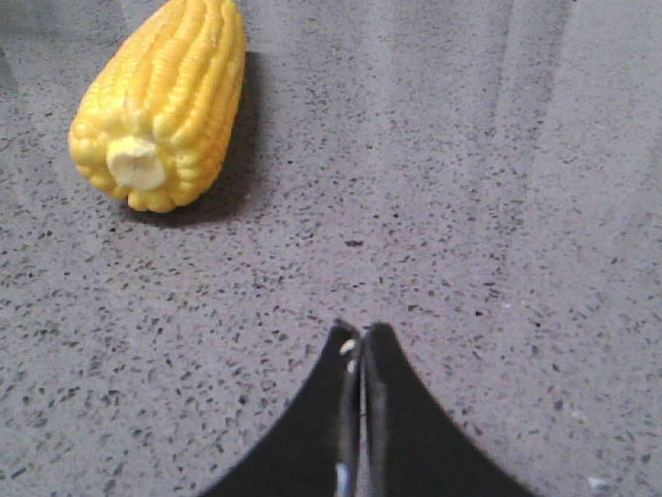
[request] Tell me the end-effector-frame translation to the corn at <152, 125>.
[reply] 0.067 meters left / 0.030 meters up / 0.087 meters forward
